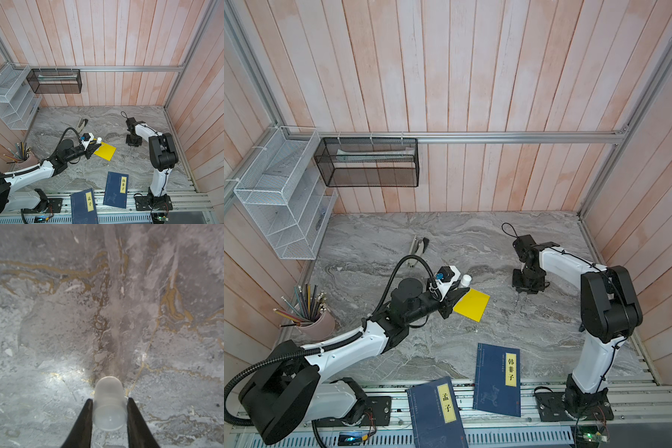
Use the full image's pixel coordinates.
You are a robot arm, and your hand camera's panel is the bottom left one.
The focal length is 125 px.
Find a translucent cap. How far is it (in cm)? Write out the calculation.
Location: (108, 398)
Edges: (93, 402), (126, 404)
Span in the image = sqrt((126 - 93)^2 + (404 - 402)^2) = 33 px
Physical span ≈ 2.3 cm
Distance = focal length * physical span / span in the image = 125 * 2.3 / 33 = 8.7 cm
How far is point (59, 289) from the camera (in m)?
0.079
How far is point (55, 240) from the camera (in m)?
0.071
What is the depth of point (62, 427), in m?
0.122
